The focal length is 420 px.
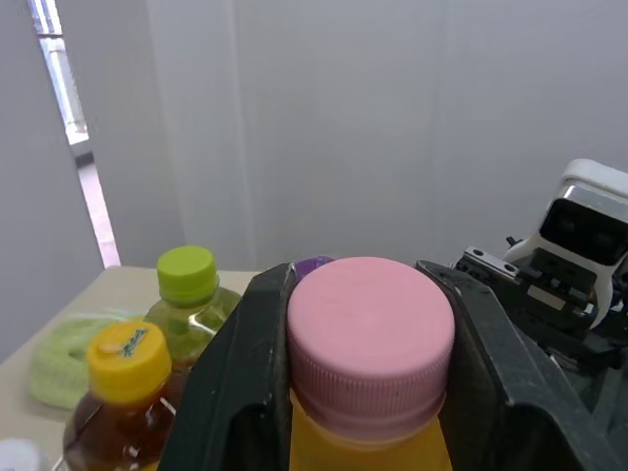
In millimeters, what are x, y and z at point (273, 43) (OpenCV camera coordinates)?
(-83, -395, 854)

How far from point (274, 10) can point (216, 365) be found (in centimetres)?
89.8

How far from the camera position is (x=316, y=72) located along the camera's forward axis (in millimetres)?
866

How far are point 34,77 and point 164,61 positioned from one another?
227mm

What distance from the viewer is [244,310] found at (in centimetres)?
7.5

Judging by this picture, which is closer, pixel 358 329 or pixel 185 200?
pixel 358 329

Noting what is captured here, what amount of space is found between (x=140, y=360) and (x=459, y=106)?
857 millimetres

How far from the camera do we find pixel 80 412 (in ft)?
0.568

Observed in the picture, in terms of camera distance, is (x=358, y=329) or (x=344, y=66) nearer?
(x=358, y=329)

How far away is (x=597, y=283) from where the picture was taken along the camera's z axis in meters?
0.201

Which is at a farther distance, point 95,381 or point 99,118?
point 99,118

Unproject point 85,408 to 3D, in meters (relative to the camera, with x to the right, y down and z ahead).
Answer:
(-0.095, 0.072, 0.172)

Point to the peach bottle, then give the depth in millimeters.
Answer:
[369, 331], 73 millimeters

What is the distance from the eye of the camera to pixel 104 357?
155mm

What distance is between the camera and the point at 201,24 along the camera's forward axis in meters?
0.841

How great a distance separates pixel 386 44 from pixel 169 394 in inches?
32.23

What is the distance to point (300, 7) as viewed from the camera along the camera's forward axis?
819 millimetres

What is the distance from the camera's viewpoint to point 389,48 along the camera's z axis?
2.727 feet
